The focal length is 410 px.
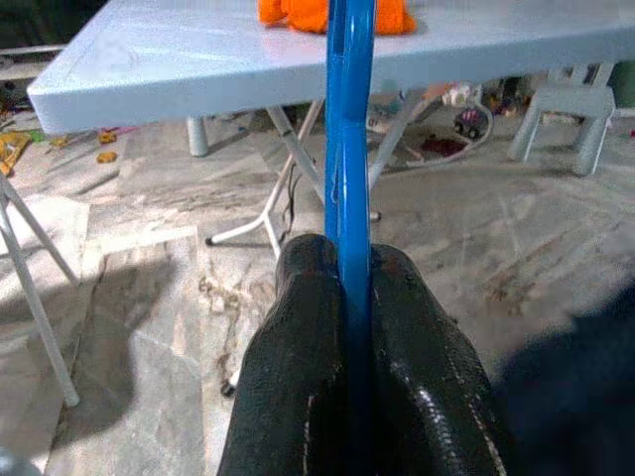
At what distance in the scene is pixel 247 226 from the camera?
4.046 ft

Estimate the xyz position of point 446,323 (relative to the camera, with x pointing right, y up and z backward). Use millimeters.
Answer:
(21, -14, -66)

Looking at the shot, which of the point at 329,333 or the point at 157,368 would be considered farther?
the point at 157,368

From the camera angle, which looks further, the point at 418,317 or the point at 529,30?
the point at 529,30

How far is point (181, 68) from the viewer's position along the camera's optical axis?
16.47 inches

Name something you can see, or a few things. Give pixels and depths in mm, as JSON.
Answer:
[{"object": "blue bar", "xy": [350, 130], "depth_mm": 95}]

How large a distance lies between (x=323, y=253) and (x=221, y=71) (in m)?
0.382

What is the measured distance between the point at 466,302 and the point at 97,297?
1028 millimetres

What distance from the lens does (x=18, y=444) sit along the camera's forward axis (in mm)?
822

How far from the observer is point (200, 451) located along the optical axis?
806mm

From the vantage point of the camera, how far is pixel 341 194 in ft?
0.290

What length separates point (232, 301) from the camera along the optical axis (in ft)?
3.634

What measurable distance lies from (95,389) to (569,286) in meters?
1.274

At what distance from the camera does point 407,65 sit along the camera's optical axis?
457 mm

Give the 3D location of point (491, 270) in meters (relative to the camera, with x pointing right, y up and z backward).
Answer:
(0.511, -0.101, -1.205)

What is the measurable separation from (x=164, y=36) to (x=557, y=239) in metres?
1.297

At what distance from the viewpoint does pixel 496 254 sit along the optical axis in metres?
1.261

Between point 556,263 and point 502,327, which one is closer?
point 502,327
